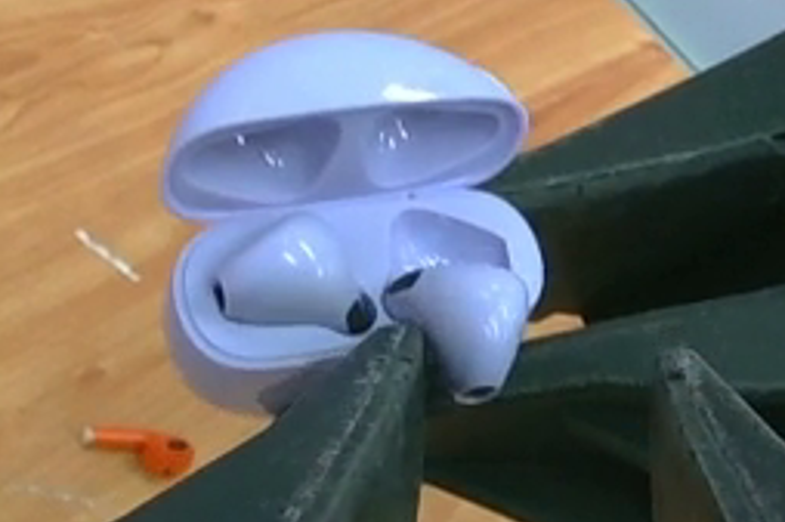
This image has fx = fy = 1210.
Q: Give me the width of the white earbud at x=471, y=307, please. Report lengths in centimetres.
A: 1.4 centimetres
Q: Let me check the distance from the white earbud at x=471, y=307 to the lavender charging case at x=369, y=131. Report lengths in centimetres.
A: 2.5 centimetres
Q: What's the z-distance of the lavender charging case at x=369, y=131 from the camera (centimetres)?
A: 14.6 centimetres
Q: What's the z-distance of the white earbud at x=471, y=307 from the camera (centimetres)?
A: 14.9 centimetres
